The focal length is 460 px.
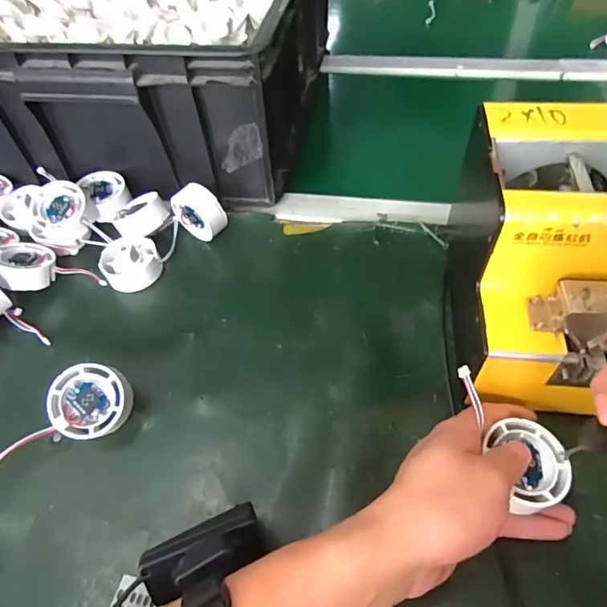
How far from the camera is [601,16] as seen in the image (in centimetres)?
87.4

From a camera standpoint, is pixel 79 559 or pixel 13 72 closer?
pixel 79 559

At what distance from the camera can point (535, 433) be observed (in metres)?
0.30

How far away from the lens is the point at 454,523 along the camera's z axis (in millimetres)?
228

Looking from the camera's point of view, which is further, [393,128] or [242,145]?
[393,128]

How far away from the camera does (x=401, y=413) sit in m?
0.35

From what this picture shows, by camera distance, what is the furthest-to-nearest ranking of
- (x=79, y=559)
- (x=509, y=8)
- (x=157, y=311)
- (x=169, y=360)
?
1. (x=509, y=8)
2. (x=157, y=311)
3. (x=169, y=360)
4. (x=79, y=559)

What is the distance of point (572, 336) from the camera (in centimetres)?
29.2

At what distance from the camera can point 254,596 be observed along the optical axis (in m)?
0.22

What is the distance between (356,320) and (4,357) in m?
0.31

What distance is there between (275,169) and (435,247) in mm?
203

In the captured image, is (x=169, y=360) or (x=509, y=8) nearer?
(x=169, y=360)

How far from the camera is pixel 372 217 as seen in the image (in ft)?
1.61

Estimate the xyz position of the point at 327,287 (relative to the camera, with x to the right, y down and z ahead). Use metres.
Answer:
(0.023, -0.015, 0.444)

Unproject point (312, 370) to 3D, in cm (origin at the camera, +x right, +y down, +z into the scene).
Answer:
(0.8, 5.6, 38.4)

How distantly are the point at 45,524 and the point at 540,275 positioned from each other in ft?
1.26

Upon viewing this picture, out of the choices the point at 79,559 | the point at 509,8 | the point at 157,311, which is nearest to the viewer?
the point at 79,559

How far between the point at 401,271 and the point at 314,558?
0.28 m

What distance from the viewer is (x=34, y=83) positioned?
1.378 ft

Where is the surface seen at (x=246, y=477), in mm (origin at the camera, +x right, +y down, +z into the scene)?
(-40, 123, 326)

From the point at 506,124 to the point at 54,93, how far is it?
39.1 cm

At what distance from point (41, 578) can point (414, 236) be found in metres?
0.41

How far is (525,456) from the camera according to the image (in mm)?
284
